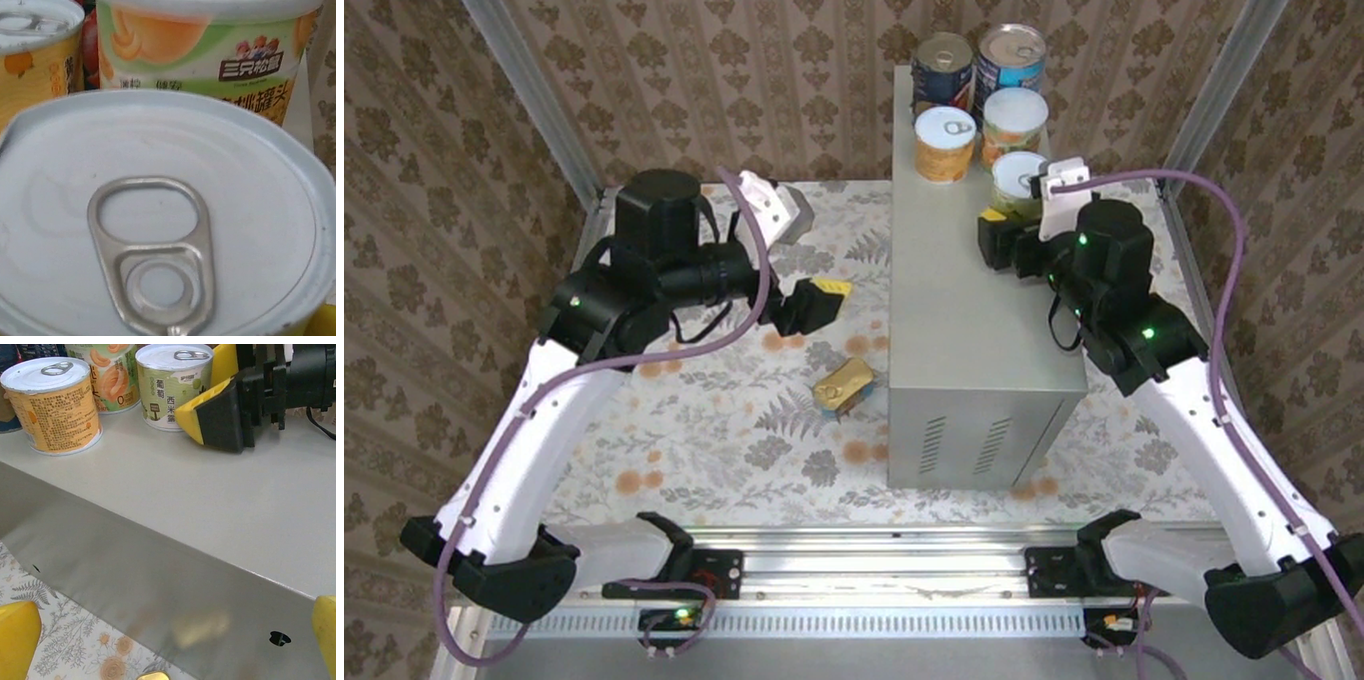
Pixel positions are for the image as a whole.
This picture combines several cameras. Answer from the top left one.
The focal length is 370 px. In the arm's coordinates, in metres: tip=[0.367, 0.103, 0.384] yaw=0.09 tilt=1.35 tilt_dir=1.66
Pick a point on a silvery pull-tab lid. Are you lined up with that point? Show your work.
Silvery pull-tab lid: pixel (144, 241)
Going straight down, the gripper lands at: (141, 325)
Error right in the picture ≈ -0.001 m
Error up in the picture ≈ -0.010 m (measured in the arm's xy plane; from this camera angle, the point appears above the landing spot)
Picture right, in the arm's axes = (cos(yaw), sin(yaw)) = (cos(0.09), sin(0.09)) = (0.996, 0.090)
Picture up, in the arm's axes = (-sin(yaw), cos(yaw)) = (-0.090, 0.996)
Move = error right · picture right + error up · picture up = -0.001 · (0.996, 0.090) + (-0.010) · (-0.090, 0.996) = (0.000, -0.010) m
Target = tip + move = (0.367, 0.103) + (0.000, -0.010) = (0.367, 0.093) m
Length of the move = √(0.000² + (-0.010)²) = 0.010 m
Lined up (within 0.02 m)? 0.010 < 0.02, so yes
